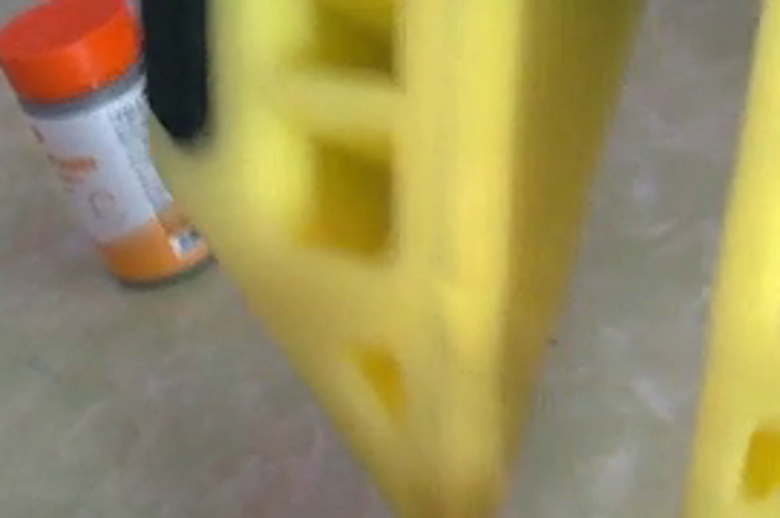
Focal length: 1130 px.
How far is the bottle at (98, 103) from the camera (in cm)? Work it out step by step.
Physical size ≈ 11.5 cm
Edges: (47, 1), (183, 274)
Apparent size = √((183 - 47)² + (274 - 1)²) = 305 px
Distance from the camera = focal length × physical size / apparent size = 1130 × 11.5 / 305 = 42.6 cm
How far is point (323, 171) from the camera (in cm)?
8.6
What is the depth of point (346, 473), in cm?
36.9
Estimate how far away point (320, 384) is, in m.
0.088
